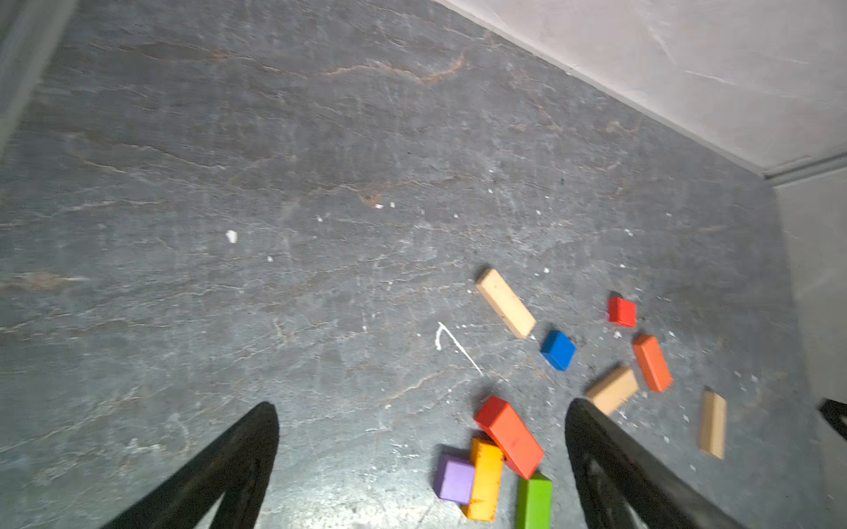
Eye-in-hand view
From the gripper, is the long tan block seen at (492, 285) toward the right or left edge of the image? Right
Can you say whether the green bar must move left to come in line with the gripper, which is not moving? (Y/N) Y
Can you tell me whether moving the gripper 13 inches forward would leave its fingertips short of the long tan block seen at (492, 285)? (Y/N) N
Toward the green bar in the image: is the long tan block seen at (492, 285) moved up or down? Down
